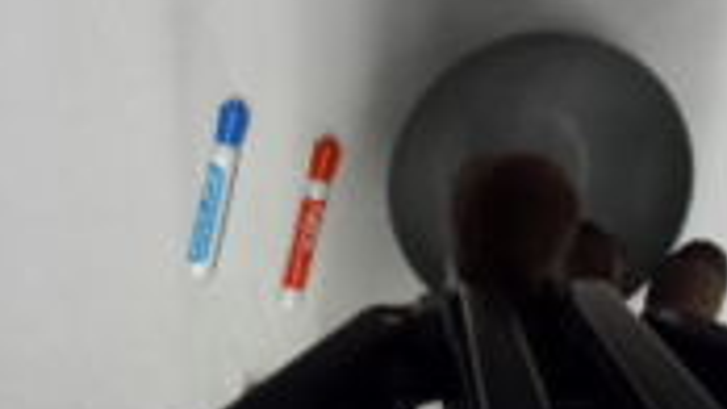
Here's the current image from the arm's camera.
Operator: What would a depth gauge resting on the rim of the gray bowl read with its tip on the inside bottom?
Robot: roughly 55 mm
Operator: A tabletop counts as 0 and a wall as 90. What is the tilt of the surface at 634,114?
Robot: roughly 62 degrees
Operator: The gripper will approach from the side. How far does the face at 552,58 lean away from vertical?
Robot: roughly 28 degrees
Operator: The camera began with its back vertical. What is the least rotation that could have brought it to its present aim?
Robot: roughly 78 degrees
